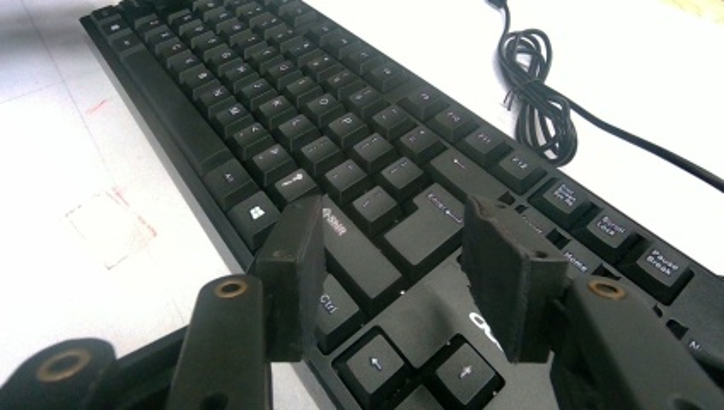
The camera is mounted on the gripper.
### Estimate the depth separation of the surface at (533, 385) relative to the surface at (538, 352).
about 1.5 inches

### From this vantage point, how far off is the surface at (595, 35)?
about 10.4 inches

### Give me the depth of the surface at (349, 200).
about 6.0 inches

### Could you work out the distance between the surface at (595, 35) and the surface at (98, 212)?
about 13.0 inches

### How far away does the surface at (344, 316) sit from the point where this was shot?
about 4.8 inches

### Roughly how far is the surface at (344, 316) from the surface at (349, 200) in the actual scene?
about 1.9 inches

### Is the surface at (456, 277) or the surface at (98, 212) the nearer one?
the surface at (456, 277)

